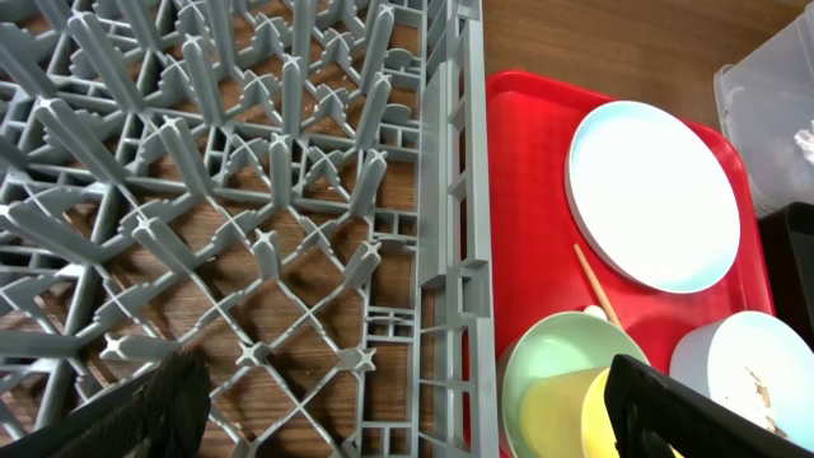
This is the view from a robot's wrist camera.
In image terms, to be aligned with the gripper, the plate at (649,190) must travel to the left.
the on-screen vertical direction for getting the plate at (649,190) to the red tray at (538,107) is up
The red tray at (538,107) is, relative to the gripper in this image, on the right.
